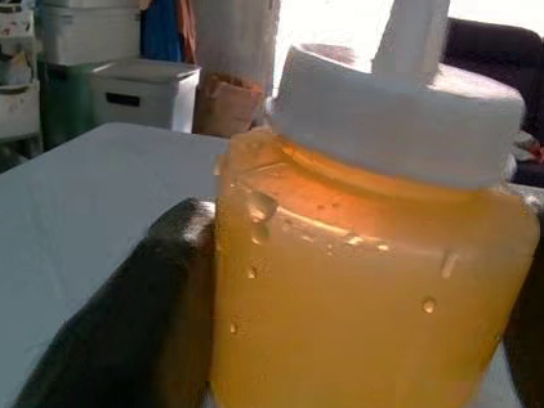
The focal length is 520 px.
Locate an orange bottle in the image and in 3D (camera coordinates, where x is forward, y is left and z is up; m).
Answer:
(364, 312), at (0.068, -0.012, -0.014)

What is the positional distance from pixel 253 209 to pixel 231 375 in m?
0.03

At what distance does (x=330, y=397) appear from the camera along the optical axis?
75 mm

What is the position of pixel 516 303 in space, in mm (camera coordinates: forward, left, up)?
(78, -38, -16)

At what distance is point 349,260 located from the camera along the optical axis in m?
0.07

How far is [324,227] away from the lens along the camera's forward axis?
6.4cm

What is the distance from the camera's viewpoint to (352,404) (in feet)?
0.25

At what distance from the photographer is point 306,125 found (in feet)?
0.22

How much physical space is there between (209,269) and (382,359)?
2.8 centimetres

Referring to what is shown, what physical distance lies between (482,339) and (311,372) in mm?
26

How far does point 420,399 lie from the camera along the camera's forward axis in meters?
0.08

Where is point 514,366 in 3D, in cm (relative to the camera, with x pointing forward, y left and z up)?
(8.9, -4.3, -2.9)

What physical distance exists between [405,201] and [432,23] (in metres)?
0.02

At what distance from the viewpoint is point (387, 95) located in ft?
0.20

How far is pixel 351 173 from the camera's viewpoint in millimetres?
66
